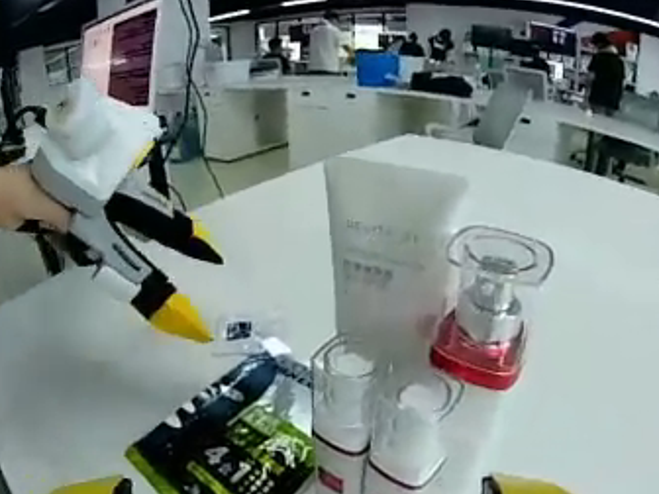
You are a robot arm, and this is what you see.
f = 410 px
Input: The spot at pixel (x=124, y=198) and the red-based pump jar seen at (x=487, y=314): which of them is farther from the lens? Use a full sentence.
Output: Measured from the camera, the farther of the spot at pixel (x=124, y=198) and the red-based pump jar seen at (x=487, y=314) is the spot at pixel (x=124, y=198).
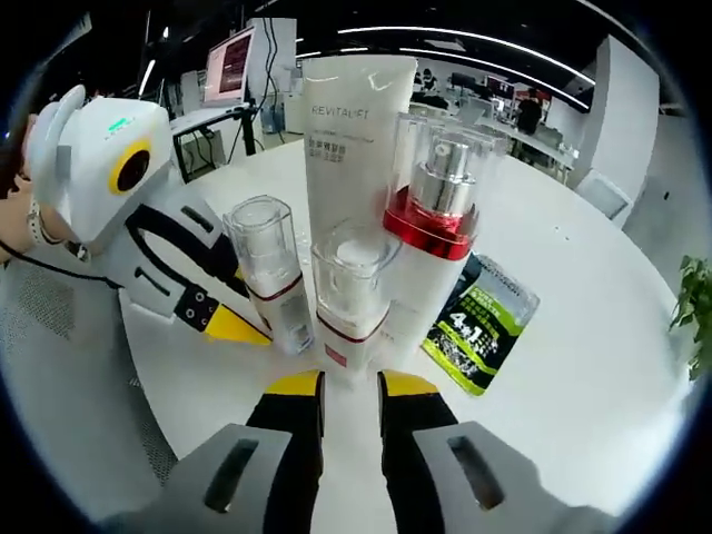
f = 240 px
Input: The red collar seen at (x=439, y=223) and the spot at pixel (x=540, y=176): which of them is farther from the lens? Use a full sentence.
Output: Measured from the camera, the farther of the red collar seen at (x=439, y=223) and the spot at pixel (x=540, y=176) is the spot at pixel (x=540, y=176).
